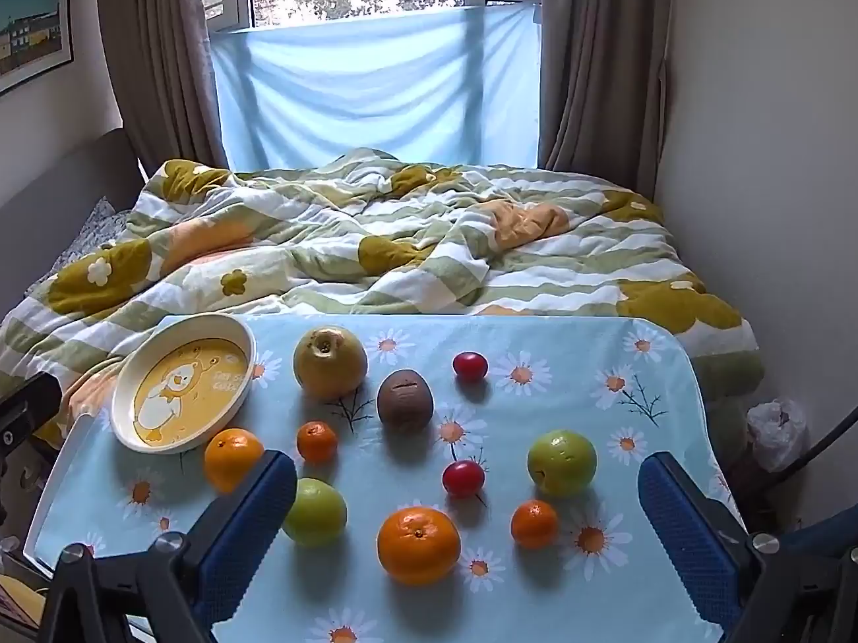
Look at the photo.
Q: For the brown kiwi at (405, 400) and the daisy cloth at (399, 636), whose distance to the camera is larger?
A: It would be the brown kiwi.
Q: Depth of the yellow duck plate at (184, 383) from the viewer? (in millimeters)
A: 382 mm or so.
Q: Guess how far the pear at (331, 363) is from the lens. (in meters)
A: The pear at (331, 363) sits about 0.353 m away.
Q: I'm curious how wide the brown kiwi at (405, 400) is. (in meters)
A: It's about 0.050 m across.
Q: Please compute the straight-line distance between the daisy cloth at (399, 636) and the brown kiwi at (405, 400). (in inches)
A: My estimate is 7.7 in.
